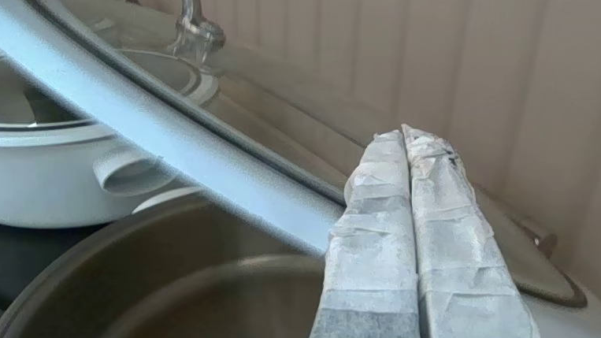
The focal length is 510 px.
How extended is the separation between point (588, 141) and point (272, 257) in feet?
0.873

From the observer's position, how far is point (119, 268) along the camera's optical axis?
14.77 inches

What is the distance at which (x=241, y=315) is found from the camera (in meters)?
0.405

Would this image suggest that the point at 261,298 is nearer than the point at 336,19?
Yes

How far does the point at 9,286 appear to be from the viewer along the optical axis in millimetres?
475

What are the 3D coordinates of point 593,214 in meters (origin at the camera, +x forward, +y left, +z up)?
(0.350, -0.221, -0.035)

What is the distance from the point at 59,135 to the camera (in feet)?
1.668

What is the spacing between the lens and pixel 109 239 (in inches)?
14.41

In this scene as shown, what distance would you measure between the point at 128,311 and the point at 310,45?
0.353m

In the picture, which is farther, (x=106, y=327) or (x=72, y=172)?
(x=72, y=172)

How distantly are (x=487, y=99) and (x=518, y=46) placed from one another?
0.054m

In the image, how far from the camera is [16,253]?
520 millimetres

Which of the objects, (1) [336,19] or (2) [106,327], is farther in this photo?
(1) [336,19]

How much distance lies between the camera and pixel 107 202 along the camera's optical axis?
1.761 ft

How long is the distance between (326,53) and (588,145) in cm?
31.4

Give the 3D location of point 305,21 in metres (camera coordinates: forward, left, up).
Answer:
(0.589, -0.007, 0.172)

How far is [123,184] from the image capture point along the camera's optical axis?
529mm

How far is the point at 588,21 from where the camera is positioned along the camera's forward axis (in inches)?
12.48

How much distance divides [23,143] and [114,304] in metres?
0.213

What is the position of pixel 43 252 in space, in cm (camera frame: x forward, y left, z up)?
(52.4, 25.1, -8.3)

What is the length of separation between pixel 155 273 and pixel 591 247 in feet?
1.103
